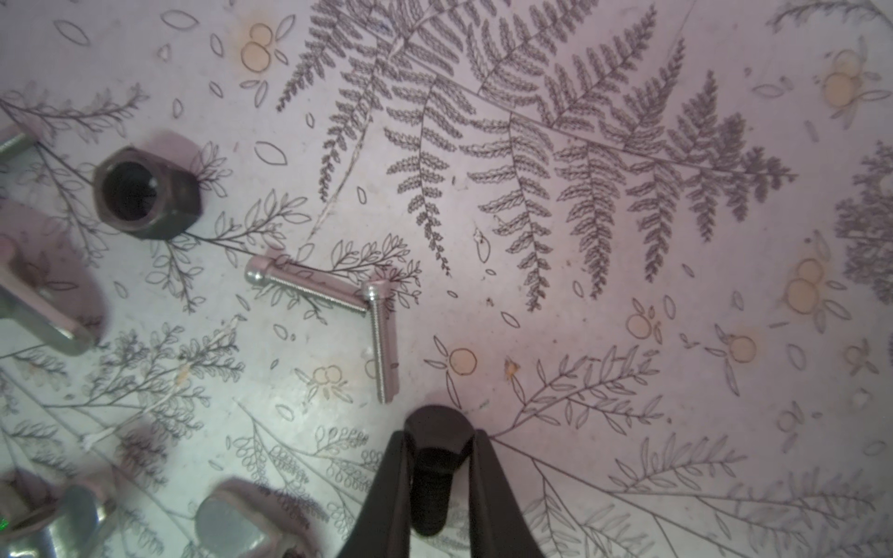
The lateral correction needed for the black hex nut at 144,193 is to the left.
Counting only the direction the gripper points, the black hex nut at 144,193 is ahead of the jaw tips by 31 mm.
To line the gripper up with the short black screw at 435,482, it needs to move 2 mm to the left.
From the hand camera's perspective, the black hex nut at 144,193 is offset from the gripper centerline by 66 mm up.
